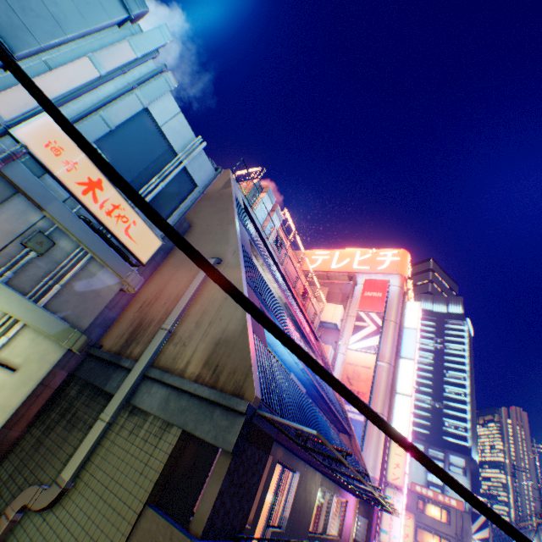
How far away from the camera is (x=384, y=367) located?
979 inches

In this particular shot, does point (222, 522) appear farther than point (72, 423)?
No

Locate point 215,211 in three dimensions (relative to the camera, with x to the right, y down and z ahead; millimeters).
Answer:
(-2157, -2322, 10539)

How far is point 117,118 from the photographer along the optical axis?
5.26 metres

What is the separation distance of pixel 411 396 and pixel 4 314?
27.8 meters

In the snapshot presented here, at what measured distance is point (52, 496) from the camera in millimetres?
4711

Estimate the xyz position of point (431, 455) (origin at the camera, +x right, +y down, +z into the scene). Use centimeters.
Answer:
(3549, 4074, 5994)

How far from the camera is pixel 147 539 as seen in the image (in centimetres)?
399

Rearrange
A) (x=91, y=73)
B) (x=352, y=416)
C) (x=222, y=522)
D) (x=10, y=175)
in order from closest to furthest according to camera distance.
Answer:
(x=10, y=175) → (x=222, y=522) → (x=91, y=73) → (x=352, y=416)

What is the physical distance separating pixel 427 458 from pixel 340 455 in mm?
5298

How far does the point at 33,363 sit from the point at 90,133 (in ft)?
13.3

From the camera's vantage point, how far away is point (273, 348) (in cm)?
1148

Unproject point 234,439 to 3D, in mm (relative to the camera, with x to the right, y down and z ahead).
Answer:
(-597, 2724, 4391)

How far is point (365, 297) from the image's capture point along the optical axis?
29578 millimetres

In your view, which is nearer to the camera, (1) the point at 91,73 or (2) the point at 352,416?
(1) the point at 91,73

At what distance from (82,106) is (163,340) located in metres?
4.96

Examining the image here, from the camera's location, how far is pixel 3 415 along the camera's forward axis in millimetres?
4160

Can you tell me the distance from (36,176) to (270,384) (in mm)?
5733

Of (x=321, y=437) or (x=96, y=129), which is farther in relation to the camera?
(x=96, y=129)

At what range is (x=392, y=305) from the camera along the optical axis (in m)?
28.8

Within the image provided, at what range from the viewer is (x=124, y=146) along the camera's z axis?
5.67 m

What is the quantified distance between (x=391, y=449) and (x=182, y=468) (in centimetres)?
2314

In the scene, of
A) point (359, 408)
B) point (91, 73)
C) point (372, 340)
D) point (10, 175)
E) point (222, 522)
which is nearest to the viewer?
point (359, 408)
